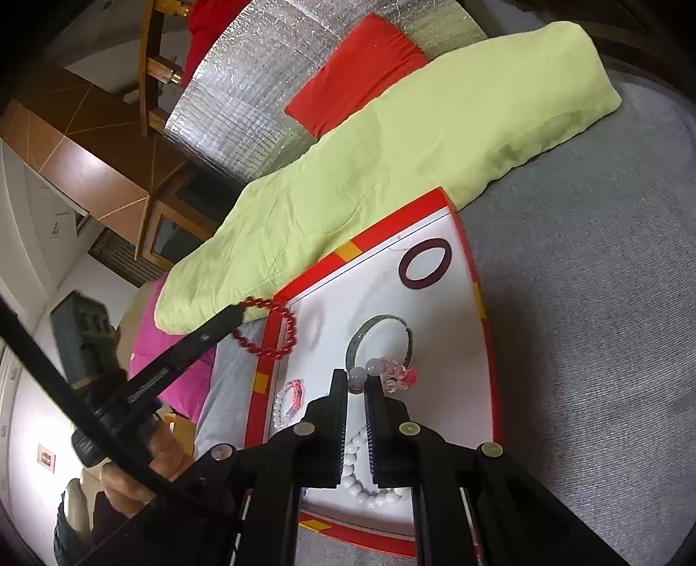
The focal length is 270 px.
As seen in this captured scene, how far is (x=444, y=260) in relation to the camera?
202 mm

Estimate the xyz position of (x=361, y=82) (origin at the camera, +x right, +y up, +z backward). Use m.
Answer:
(0.021, 0.554, -0.490)

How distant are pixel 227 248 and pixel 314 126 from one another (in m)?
0.457

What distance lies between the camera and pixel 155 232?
0.807m

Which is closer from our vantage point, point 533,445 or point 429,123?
point 533,445

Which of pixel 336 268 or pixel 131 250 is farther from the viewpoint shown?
pixel 131 250

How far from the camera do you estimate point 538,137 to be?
15.5 centimetres

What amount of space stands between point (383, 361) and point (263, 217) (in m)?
0.339

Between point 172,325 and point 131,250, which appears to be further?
point 131,250

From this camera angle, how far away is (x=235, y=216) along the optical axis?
581mm

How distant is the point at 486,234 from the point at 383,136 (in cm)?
16.9

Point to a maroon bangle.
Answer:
(425, 262)

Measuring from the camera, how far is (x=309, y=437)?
0.075 metres

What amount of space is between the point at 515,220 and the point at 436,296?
0.092m

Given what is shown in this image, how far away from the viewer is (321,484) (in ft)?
0.225

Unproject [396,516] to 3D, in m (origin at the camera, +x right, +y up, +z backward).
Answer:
(0.028, -0.133, -0.131)

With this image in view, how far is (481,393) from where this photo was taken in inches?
5.37

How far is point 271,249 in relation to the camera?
0.338 metres
